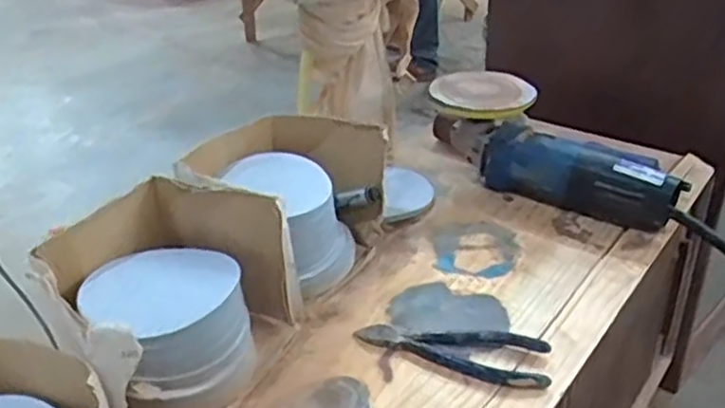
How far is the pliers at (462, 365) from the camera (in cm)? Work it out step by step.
Opposite edges: (371, 345), (542, 374)
Physical size across the line of sight ≈ 14.2 cm
Size in pixels = √((542 − 371)² + (374 − 345)²) = 173 px
Focal length ≈ 720 px
Depth = focal length × physical size / size in pixels = 720 × 14.2 / 173 = 59.1 cm
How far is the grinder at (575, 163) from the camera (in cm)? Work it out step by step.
Opposite edges: (429, 85), (662, 226)
Physical size across the line of sight ≈ 30.8 cm
Size in pixels = √((662 − 429)² + (226 − 85)²) = 272 px
Depth = focal length × physical size / size in pixels = 720 × 30.8 / 272 = 81.5 cm
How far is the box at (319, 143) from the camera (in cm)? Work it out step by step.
Opposite edges: (180, 158), (379, 239)
Physical size across the line of sight ≈ 20.5 cm
Size in pixels = √((379 − 180)² + (239 − 158)²) = 215 px
Depth = focal length × physical size / size in pixels = 720 × 20.5 / 215 = 68.7 cm
